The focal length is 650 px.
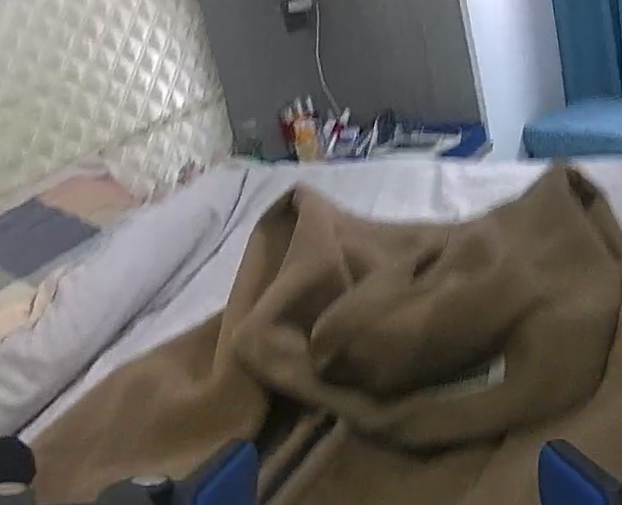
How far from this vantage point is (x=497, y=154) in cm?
161.1

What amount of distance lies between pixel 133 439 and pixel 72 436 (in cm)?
5.0

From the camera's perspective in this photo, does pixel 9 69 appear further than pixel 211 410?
Yes

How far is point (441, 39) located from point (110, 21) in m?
0.794

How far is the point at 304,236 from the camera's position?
1.726ft

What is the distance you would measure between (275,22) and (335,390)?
139.5 cm

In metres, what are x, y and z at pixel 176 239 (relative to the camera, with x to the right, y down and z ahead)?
(-0.182, -0.020, 0.860)

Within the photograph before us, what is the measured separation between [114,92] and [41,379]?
2.496ft

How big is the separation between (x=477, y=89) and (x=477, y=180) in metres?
0.751

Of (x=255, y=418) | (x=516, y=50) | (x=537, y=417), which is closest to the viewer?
(x=537, y=417)

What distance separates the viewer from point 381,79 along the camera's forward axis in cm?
167.5

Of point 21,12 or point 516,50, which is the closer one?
point 21,12

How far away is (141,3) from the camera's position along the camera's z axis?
128.8cm

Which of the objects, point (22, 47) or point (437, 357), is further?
point (22, 47)

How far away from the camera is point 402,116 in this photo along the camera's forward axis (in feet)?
5.517

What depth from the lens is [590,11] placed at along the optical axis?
2.005 meters

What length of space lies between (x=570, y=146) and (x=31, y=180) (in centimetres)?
132.5

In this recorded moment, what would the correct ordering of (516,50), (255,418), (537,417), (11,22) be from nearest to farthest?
(537,417), (255,418), (11,22), (516,50)

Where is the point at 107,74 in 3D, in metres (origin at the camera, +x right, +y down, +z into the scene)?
(-0.414, -0.358, 1.222)

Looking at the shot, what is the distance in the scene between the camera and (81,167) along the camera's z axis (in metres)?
1.162

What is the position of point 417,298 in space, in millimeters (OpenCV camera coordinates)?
(67, 29, 405)

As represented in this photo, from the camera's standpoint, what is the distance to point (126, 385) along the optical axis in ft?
1.706

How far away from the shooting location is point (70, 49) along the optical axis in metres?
1.156
